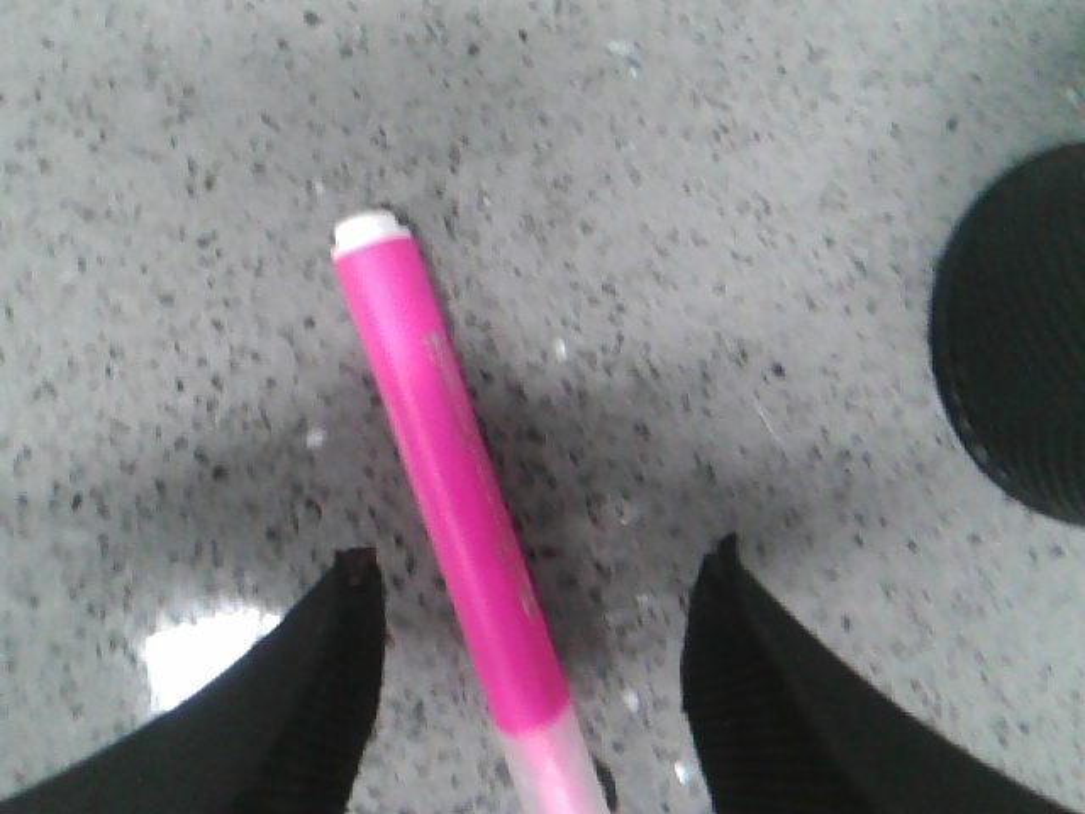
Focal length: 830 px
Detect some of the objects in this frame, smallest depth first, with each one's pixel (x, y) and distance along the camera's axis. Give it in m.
1. pink marker: [378, 263], 0.150 m
2. black round object: [1007, 326], 0.160 m

